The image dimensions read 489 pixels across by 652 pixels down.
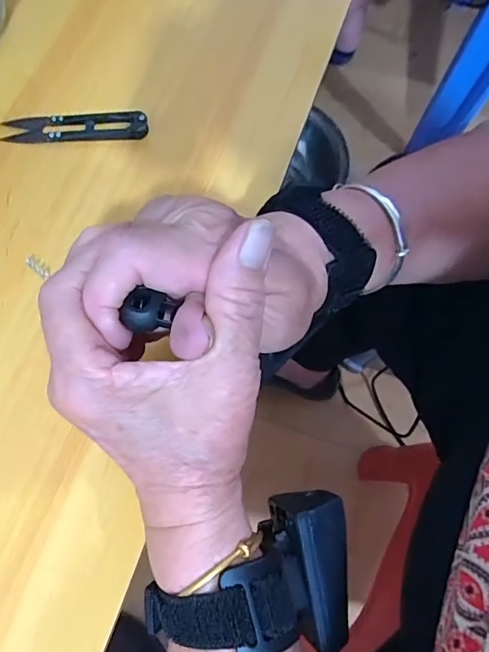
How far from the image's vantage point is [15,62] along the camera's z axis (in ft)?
1.081

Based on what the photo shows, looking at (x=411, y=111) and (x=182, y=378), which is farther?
(x=411, y=111)

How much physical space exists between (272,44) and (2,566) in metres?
0.390

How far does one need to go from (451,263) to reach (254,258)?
0.575ft

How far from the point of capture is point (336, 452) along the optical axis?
0.719 meters

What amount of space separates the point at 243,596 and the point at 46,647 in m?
0.105

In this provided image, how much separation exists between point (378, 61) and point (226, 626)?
1.150 m

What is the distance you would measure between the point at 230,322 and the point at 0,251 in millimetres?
196

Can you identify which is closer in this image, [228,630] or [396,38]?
[228,630]

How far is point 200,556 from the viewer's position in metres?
0.156

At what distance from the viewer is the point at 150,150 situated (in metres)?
0.318

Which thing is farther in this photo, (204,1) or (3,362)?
(204,1)

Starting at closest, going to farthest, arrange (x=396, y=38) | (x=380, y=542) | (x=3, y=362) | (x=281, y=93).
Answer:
(x=3, y=362)
(x=281, y=93)
(x=380, y=542)
(x=396, y=38)

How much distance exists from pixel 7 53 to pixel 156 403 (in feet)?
1.037

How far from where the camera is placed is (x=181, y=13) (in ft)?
1.252

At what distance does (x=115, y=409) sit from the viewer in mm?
146

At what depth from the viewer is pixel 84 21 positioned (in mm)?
354

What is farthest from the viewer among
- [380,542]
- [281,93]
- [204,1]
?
[380,542]

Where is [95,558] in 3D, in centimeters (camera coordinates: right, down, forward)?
(-7.5, 11.7, 19.5)

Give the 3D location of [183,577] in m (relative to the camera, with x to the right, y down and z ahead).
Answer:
(-0.024, 0.098, 0.156)

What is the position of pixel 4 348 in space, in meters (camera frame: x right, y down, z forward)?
(-0.140, 0.014, 0.236)

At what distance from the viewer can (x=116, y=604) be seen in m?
0.186

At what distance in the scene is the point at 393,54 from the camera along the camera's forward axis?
109.1 centimetres
